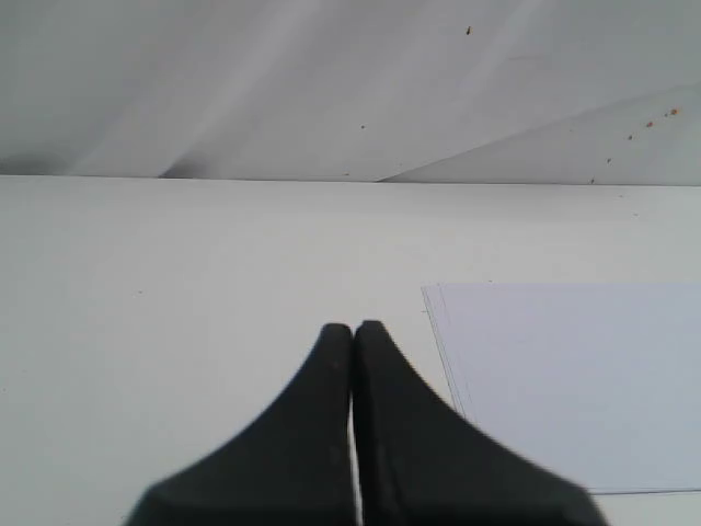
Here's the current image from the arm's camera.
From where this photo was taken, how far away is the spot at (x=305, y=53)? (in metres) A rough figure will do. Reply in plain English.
The camera is separated from the spot at (x=305, y=53) by 0.64 m.
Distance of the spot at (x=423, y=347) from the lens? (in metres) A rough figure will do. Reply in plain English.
The spot at (x=423, y=347) lies at roughly 0.43 m from the camera.
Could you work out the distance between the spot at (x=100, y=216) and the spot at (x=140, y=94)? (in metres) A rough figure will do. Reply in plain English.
The actual distance between the spot at (x=100, y=216) and the spot at (x=140, y=94) is close to 0.16 m.
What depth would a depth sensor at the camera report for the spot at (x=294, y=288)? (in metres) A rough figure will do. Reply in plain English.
The estimated depth of the spot at (x=294, y=288) from the camera is 0.50 m.
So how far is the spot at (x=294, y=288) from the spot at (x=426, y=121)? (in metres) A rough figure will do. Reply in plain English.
The distance separating the spot at (x=294, y=288) and the spot at (x=426, y=121) is roughly 0.31 m.
